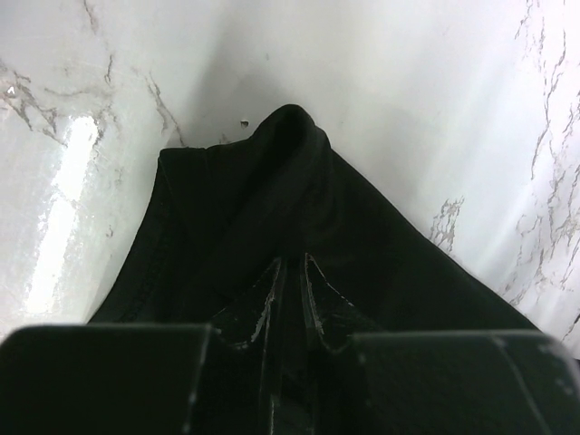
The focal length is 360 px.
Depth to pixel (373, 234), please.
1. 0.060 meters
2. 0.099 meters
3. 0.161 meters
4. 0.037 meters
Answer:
3
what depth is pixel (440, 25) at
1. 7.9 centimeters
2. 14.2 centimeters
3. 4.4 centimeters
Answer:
2
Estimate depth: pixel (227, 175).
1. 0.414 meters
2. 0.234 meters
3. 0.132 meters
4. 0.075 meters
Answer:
3
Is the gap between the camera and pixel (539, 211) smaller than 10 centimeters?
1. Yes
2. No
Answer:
2
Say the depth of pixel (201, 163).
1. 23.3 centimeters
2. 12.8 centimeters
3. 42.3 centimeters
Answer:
2
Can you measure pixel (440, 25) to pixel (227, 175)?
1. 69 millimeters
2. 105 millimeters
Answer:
2
